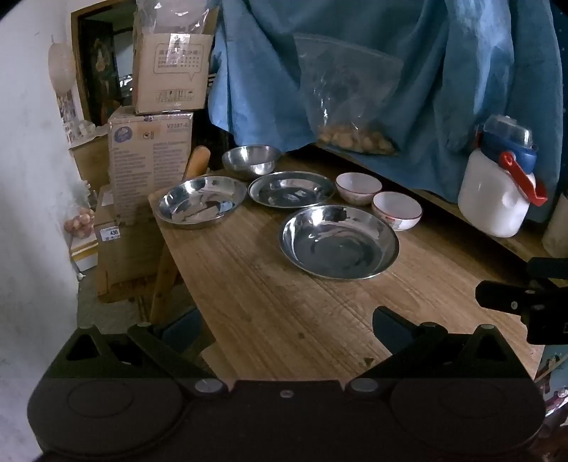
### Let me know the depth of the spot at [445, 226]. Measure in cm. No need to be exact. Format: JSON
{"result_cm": 42}

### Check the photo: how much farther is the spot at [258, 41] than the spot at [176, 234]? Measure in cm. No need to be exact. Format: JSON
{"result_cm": 7}

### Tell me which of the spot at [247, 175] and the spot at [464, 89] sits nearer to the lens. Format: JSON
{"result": "spot at [464, 89]"}

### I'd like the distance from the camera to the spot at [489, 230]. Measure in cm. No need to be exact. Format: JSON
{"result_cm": 28}

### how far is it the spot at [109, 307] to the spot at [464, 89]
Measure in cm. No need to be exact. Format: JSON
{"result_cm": 155}

